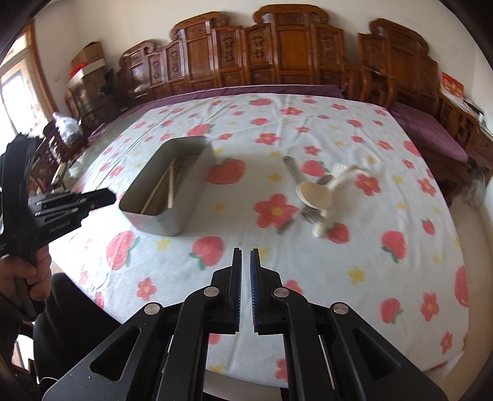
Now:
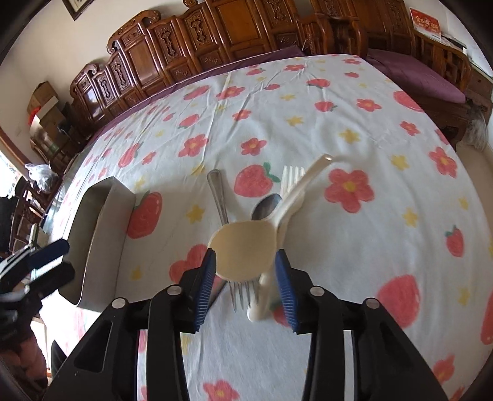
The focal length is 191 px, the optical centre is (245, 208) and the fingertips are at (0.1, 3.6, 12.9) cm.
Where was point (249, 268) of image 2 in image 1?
[319, 204]
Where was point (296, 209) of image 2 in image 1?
[340, 186]
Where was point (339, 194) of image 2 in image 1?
[362, 185]
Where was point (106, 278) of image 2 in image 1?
[189, 204]
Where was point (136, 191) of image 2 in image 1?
[215, 155]
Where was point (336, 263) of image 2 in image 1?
[360, 216]
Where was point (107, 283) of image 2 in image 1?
[185, 210]
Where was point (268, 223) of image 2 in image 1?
[326, 187]
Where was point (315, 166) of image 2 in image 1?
[351, 168]
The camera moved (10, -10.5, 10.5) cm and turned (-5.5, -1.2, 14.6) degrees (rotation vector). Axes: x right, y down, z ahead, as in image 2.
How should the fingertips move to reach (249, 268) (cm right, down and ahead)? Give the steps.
In image 1: (319, 204)
Lens distortion: small
Corrected for the turn = (319, 204) rotated by (5.5, 1.2, -14.6) degrees = (319, 166)
Disparity in y = 166 - 268 = -102 px
Pixels from centre = 166 - 208 = -42 px
Depth = (focal length * move down - pixels from centre * move ahead) / disparity = (191 * (-10.5) - (-42) * 10.5) / (-102) = (-2005.5 - (-441)) / (-102) = -1564.5 / (-102) = 15.3 cm
Right of the camera ≈ 0.3 cm
Down from the camera ≈ 5.1 cm
Offset = (right, down, depth) - fingertips = (0.3, 5.1, 15.3) - (0.1, 3.6, 12.9) = (0.2, 1.5, 2.4) cm
Would the fingertips close on that exact spot? no
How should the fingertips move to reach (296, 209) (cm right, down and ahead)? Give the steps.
In image 1: (340, 186)
Lens distortion: too large to triangulate
Depth by eye ≈ 18.1 cm
Right of the camera ≈ 5.0 cm
Down from the camera ≈ 0.1 cm
Offset = (right, down, depth) - fingertips = (5.0, 0.1, 18.1) - (0.1, 3.6, 12.9) = (4.9, -3.5, 5.2) cm
Would the fingertips close on that exact spot? no
